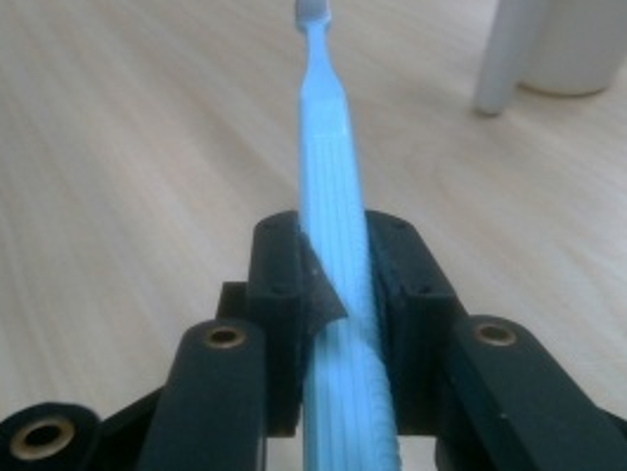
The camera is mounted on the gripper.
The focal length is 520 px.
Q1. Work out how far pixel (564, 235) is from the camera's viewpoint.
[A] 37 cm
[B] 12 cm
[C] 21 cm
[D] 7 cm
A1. C

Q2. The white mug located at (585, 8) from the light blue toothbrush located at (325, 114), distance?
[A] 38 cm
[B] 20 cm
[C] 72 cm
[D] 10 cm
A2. B

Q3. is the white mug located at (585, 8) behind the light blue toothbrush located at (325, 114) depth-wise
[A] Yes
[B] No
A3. A

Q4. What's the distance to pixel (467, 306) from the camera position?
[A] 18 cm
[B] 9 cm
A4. A

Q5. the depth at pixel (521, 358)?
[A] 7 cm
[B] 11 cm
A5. A

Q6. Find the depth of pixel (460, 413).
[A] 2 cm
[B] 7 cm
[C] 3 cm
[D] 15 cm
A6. B

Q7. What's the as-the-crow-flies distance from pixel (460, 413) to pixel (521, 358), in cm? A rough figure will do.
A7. 1 cm

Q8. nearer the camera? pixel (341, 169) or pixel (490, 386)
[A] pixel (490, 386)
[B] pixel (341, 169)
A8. A

